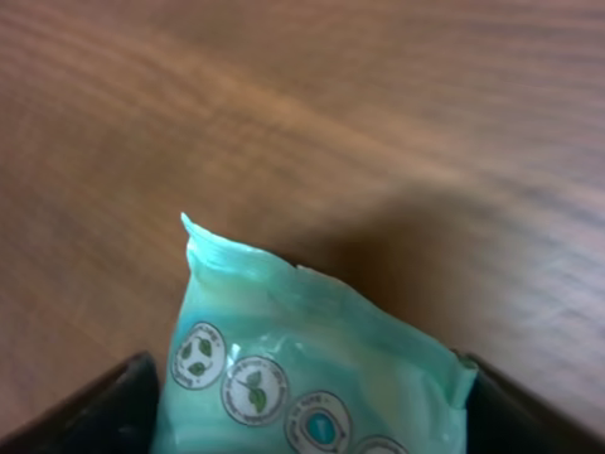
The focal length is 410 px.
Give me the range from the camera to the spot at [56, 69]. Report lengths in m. 0.167 meters or so.
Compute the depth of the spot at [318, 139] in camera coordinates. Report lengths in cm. 12.5 centimeters or so.
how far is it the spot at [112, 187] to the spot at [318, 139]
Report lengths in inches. roughly 3.1 inches
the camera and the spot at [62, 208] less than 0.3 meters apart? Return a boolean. true
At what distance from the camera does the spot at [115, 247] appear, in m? Roughly 0.142 meters.
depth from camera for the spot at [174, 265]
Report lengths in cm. 13.3 centimeters.
